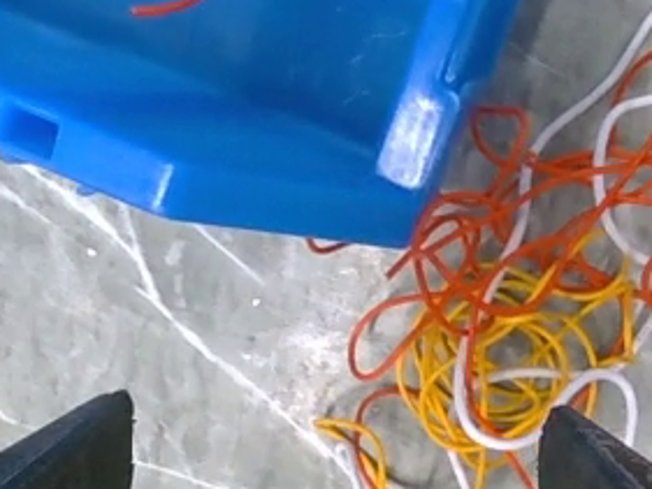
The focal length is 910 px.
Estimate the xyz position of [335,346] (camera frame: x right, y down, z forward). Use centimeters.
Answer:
(0.3, 3.2, 28.1)

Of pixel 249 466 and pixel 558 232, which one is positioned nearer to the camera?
pixel 558 232

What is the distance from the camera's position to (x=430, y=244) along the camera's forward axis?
0.266m

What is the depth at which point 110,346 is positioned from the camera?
11.89 inches

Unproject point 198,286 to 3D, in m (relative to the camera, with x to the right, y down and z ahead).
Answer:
(-0.040, 0.014, 0.290)

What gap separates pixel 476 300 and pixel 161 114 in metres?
0.105

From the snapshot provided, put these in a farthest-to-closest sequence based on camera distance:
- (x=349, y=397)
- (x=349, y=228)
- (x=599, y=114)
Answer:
(x=349, y=397), (x=599, y=114), (x=349, y=228)

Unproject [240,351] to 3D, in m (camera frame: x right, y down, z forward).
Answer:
(-0.027, 0.034, 0.290)

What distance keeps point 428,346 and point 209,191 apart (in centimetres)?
11.6

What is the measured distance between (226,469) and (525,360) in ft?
0.345

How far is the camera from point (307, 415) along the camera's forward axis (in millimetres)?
286

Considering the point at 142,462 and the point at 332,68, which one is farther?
the point at 142,462

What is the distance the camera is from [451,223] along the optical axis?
26.5cm

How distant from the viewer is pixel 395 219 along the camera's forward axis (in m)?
0.208

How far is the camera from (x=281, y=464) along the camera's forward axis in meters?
0.291

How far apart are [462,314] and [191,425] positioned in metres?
0.099

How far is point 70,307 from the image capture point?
0.304m

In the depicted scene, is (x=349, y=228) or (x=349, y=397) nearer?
(x=349, y=228)

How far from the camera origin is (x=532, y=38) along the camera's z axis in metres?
0.253

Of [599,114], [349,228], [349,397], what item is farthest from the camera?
[349,397]

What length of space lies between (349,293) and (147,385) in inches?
3.02

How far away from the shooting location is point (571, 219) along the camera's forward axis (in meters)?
0.256

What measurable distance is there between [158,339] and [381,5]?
126mm
